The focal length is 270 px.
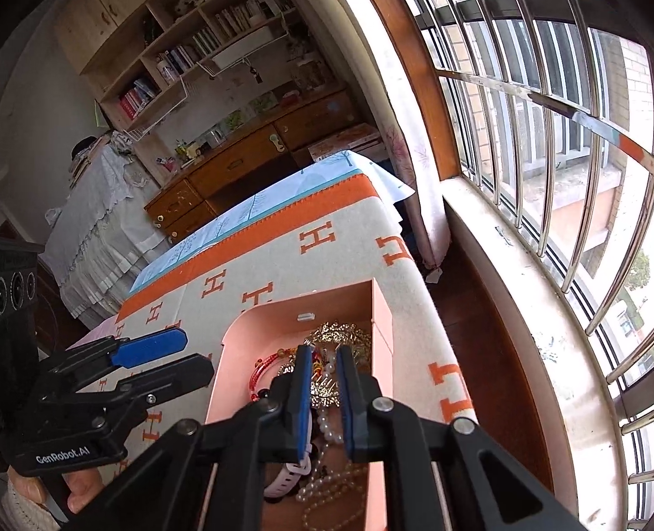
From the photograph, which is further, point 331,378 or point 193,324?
point 193,324

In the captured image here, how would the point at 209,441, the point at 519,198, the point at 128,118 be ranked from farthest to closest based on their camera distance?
the point at 128,118
the point at 519,198
the point at 209,441

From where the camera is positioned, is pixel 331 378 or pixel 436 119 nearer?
pixel 331 378

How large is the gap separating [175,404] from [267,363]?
5.86 inches

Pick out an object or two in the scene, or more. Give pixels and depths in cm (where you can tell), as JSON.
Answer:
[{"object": "pearl string", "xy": [322, 488]}, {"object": "pink box", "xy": [252, 323], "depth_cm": 22.3}, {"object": "window sill", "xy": [518, 310]}]

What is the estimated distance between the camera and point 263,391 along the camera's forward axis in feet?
0.652

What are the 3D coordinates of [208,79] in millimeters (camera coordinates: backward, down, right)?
(-1200, -1139, -698)

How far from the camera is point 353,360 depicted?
104mm

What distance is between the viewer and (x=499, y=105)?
1.508 ft

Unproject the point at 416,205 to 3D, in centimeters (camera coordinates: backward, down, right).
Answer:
(-75.8, -18.4, 27.0)

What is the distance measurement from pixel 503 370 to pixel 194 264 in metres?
0.844

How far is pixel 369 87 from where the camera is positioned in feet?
1.813

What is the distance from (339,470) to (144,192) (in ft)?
5.563

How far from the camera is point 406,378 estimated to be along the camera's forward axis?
17.0cm

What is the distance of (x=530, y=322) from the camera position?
17.39 inches

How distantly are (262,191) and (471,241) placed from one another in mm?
594

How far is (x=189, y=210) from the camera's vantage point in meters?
1.225

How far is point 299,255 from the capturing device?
32.4 centimetres
